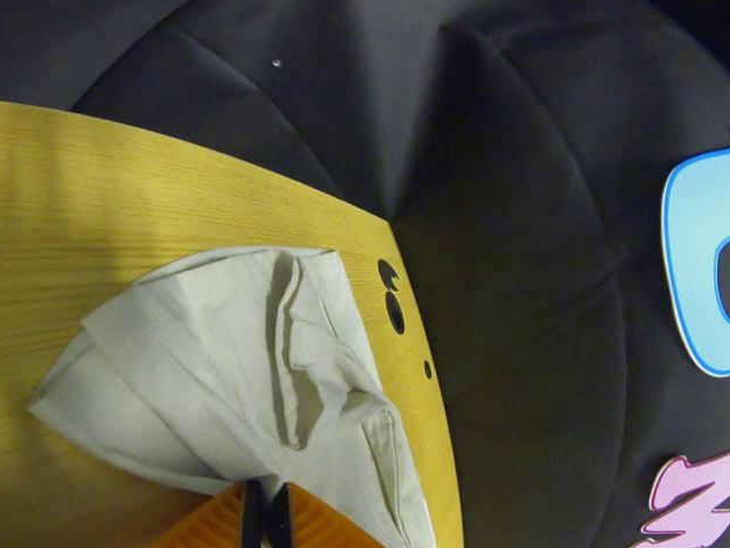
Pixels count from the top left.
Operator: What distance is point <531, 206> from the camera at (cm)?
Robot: Approximately 43.2 cm.
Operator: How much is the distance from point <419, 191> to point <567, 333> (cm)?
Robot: Approximately 30.3 cm.
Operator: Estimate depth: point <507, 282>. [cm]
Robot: Approximately 47.2 cm.
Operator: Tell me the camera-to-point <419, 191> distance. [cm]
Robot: Approximately 54.1 cm.
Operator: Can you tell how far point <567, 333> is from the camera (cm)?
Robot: Approximately 41.8 cm.
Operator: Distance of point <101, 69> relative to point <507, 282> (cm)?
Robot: Approximately 61.7 cm.
